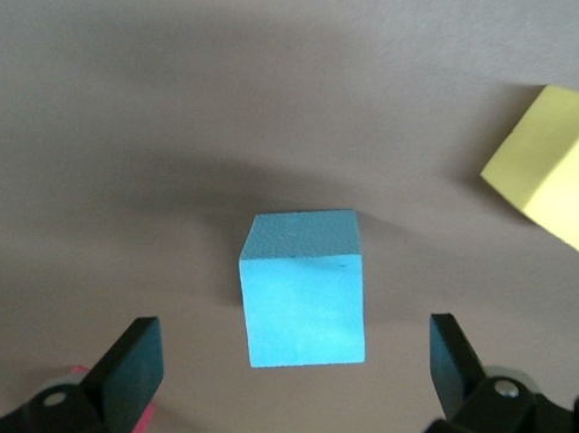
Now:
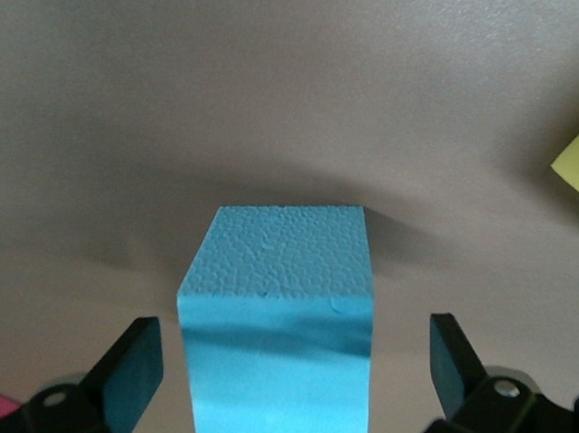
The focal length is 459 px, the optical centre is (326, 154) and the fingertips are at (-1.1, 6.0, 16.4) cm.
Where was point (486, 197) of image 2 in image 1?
[439, 198]
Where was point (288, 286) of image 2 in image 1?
[307, 252]
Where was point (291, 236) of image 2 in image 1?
[306, 228]
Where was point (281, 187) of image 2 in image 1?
[298, 198]
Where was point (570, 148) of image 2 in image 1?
[491, 161]
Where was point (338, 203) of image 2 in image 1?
[337, 208]
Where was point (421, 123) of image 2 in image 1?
[389, 149]
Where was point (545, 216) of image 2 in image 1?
[481, 210]
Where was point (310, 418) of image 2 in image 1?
[325, 344]
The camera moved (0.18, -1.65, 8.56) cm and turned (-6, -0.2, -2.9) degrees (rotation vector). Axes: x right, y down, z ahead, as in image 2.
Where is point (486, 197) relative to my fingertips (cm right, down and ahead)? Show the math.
Match in image 1: (439, 198)
Lens distortion: small
With the camera's turn undone = (439, 198) rotated by (6, 0.2, 2.9) degrees = (439, 156)
Disparity in x = 439 − 486 = -47 px
Pixels from centre = 439 − 326 = 113 px
Depth = (focal length × move right − pixels from centre × move ahead) ÷ disparity = (459 × 0.18 − 113 × 8.56) ÷ (-47) = (82.62 − 967.28) ÷ (-47) = -884.66 ÷ (-47) = 18.8 cm
Right of the camera = (x − centre x) × depth ÷ focal length = (486 − 326) × 18.8 ÷ 459 = 6.6 cm
Down from the camera = (y − centre y) × depth ÷ focal length = (197 − 154) × 18.8 ÷ 459 = 1.8 cm
From the fingertips = (right, down, depth) − fingertips = (6.6, 1.8, 18.8) − (-1.1, 6.0, 16.4) = (7.7, -4.2, 2.4) cm
Would closing now pinch that exact spot? no
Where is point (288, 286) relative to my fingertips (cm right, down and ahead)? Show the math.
Match in image 1: (307, 252)
Lens distortion: small
With the camera's turn undone = (307, 252) rotated by (6, 0.2, 2.9) degrees = (305, 202)
Disparity in y = 202 − 286 = -84 px
Pixels from centre = 202 − 154 = 48 px
Depth = (focal length × move down − pixels from centre × move ahead) ÷ disparity = (459 × (-1.65) − 48 × 8.56) ÷ (-84) = (-757.35 − 410.88) ÷ (-84) = -1168.23 ÷ (-84) = 13.9 cm
Right of the camera = (x − centre x) × depth ÷ focal length = (288 − 326) × 13.9 ÷ 459 = -1.2 cm
Down from the camera = (y − centre y) × depth ÷ focal length = (286 − 154) × 13.9 ÷ 459 = 4.0 cm
From the fingertips = (right, down, depth) − fingertips = (-1.2, 4.0, 13.9) − (-1.1, 6.0, 16.4) = (-0.1, -2.0, -2.5) cm
Would closing now pinch that exact spot? no
